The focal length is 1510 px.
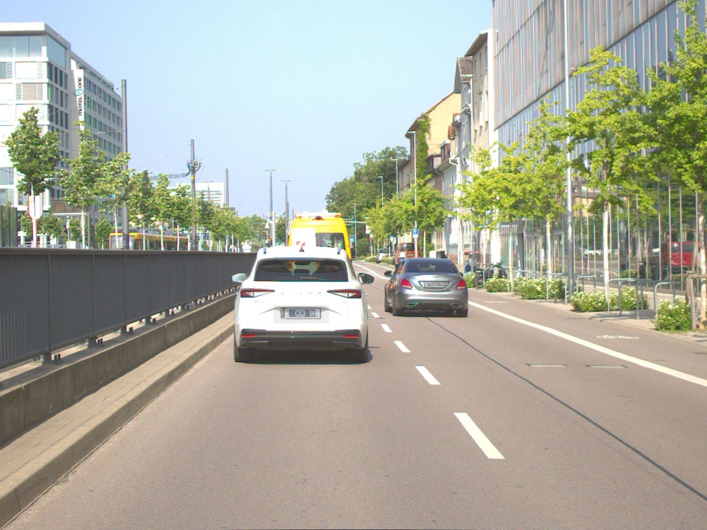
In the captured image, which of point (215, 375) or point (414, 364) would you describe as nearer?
point (215, 375)

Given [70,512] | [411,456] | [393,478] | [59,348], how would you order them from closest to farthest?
[70,512]
[393,478]
[411,456]
[59,348]

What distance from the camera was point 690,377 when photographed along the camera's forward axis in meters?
19.0

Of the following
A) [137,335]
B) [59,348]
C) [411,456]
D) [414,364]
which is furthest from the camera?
[414,364]

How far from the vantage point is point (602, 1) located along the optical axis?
203ft

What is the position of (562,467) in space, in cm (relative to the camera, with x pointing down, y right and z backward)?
(144, 149, -1083)

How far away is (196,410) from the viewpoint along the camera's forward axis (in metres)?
14.5

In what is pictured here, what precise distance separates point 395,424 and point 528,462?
8.02 ft

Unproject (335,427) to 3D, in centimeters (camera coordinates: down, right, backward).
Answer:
(140, -16, -1314)

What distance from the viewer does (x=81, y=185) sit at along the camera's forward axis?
195ft

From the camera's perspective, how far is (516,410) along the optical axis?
581 inches

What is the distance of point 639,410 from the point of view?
14.8 meters

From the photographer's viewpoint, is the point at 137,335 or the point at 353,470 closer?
the point at 353,470

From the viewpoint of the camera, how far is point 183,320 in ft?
71.4

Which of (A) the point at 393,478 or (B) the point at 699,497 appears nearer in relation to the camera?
(B) the point at 699,497

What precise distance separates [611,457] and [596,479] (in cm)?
108

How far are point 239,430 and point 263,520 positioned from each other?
13.7ft

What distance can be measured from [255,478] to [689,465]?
3.28 m

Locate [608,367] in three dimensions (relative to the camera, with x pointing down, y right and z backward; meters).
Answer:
(1.41, 3.55, -21.12)

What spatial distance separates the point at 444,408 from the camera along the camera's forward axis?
48.9ft

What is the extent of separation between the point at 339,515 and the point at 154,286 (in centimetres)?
1135

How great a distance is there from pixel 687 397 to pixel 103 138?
4599 centimetres

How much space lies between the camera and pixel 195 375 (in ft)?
59.8
